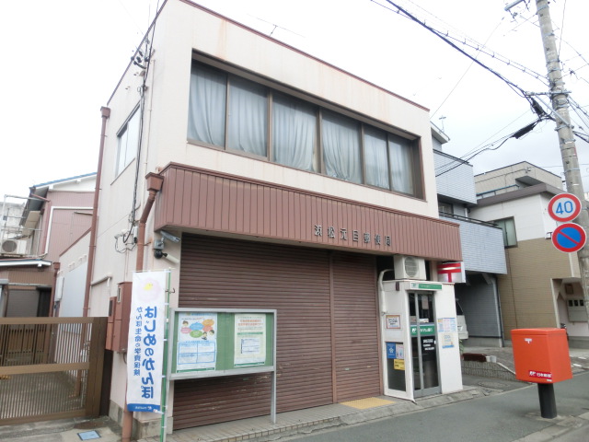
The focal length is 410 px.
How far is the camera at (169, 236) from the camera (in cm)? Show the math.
Endpoints: (159, 232), (180, 241)
Real size: about 33.0 cm
Apparent size = sqrt((180 - 159)^2 + (241 - 232)^2) = 23 px
Distance = focal length * real size / apparent size = 410 * 33.0 / 23 = 588.3 cm
